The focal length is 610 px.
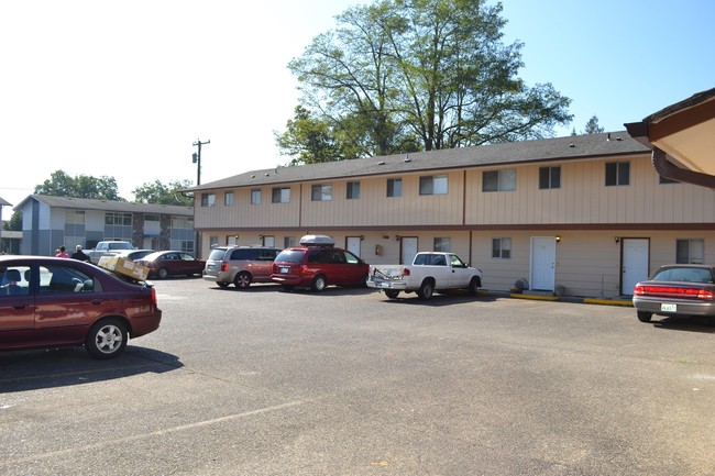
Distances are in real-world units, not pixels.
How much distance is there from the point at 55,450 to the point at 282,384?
10.0 ft

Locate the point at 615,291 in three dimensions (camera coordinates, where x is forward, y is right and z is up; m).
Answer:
(21.53, 9.15, -1.91)

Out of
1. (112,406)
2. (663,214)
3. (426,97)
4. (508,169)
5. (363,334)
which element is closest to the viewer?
(112,406)

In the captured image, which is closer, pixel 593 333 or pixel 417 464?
pixel 417 464

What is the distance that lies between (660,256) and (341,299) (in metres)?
11.0

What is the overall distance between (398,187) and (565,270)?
8846 mm

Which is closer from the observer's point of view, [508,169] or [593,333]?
[593,333]

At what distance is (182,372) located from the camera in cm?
855

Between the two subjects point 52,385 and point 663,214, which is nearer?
point 52,385

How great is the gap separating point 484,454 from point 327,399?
2.30m

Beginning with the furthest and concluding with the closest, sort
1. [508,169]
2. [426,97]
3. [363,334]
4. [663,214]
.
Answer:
1. [426,97]
2. [508,169]
3. [663,214]
4. [363,334]

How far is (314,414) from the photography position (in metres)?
6.39

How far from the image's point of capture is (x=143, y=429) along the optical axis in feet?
19.1

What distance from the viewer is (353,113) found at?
4991 centimetres

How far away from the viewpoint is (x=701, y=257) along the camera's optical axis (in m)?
20.1

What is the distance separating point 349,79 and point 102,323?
43901 millimetres

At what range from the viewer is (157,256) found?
105 ft

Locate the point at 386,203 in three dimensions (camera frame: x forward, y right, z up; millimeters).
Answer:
(28625, 1375, 1608)

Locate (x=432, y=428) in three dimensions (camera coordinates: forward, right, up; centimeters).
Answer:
(600, 74, -188)

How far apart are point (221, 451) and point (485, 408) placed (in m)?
3.04

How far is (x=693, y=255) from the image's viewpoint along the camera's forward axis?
20.3 metres

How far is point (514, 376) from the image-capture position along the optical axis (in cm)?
848

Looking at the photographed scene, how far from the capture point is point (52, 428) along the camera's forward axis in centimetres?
583
